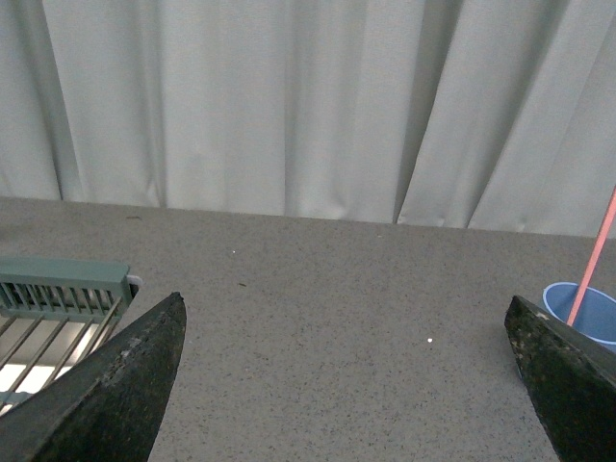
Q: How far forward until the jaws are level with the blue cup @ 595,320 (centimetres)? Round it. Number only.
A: 22
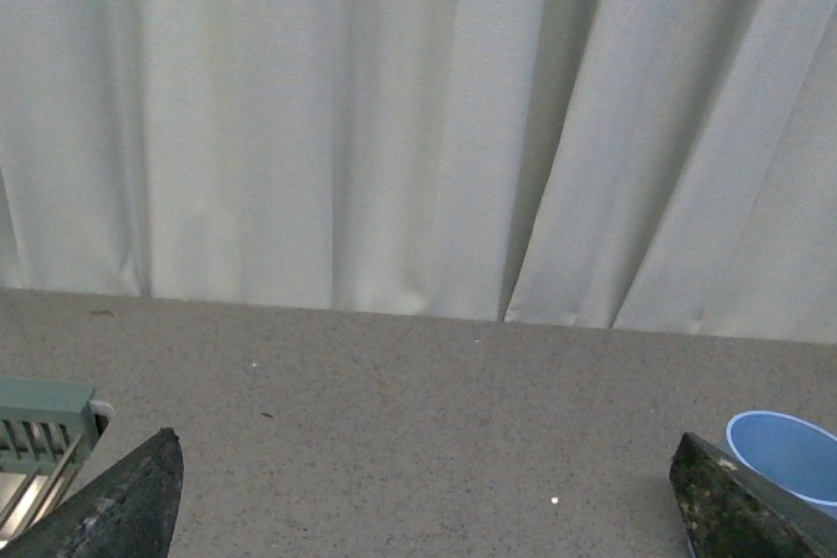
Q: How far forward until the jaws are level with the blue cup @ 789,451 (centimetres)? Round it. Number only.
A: 23
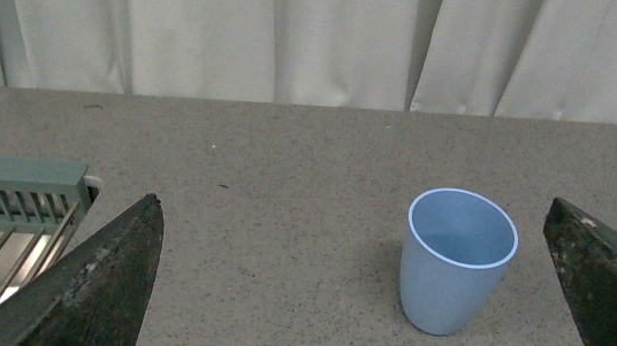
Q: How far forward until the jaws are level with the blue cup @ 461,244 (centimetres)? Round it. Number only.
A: 20
